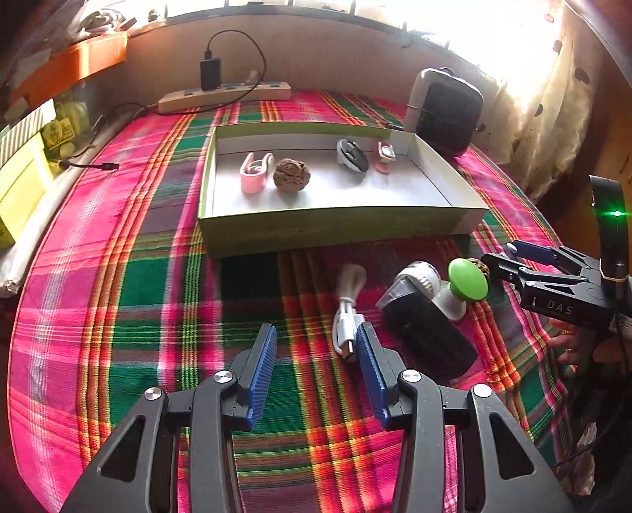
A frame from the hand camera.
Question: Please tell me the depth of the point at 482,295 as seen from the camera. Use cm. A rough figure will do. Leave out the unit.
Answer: 13

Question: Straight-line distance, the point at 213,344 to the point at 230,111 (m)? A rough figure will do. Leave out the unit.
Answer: 0.38

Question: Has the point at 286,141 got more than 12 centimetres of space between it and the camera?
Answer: Yep

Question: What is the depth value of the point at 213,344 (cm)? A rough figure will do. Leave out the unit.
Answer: 12

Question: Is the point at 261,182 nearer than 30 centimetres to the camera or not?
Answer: Yep

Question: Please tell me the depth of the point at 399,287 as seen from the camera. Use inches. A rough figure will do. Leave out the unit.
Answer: 5

